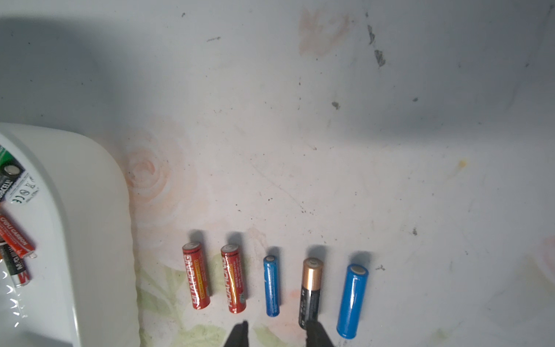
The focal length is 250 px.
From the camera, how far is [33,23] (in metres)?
0.17

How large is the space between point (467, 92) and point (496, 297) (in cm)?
12.6

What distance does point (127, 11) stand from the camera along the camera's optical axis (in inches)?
6.34

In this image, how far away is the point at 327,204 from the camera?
6.58 inches

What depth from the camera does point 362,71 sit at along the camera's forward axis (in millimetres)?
149

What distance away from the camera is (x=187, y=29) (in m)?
0.16

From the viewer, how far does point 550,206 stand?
0.491 feet

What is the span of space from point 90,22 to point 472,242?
0.926 ft

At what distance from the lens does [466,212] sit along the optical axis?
0.513 ft

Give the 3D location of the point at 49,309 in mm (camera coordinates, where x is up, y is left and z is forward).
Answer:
(-121, 219, 221)

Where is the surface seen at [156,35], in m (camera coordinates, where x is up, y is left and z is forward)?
(0.082, 0.078, 0.161)

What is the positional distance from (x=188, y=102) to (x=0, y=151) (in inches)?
6.25

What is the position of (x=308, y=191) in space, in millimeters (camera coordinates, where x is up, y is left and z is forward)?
(-12, -21, 167)

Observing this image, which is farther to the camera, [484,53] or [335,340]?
[335,340]

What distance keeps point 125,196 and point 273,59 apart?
0.14 meters

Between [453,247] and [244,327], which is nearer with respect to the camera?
[244,327]

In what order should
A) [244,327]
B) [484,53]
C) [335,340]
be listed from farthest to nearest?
[335,340] > [484,53] > [244,327]

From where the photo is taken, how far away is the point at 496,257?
15.9 centimetres

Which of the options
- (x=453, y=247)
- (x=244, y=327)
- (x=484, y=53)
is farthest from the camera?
(x=453, y=247)

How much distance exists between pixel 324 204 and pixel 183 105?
114mm

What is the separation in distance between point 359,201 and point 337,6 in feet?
0.36

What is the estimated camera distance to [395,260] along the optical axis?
0.551ft
